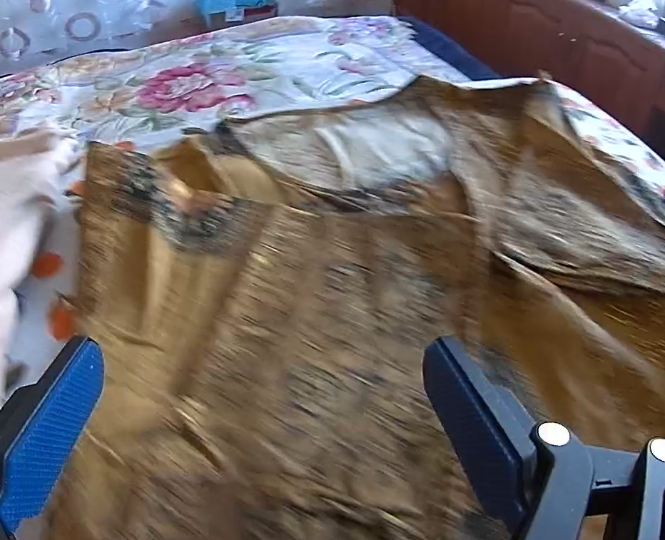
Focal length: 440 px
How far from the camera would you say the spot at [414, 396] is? 19.1 cm or so.
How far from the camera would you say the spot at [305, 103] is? 85.4 cm or so.
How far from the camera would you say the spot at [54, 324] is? 19.7 cm or so.
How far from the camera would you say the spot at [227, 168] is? 28.0 cm or so.
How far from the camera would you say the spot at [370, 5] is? 193.9 cm or so.
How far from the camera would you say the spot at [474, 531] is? 15.2 cm or so.
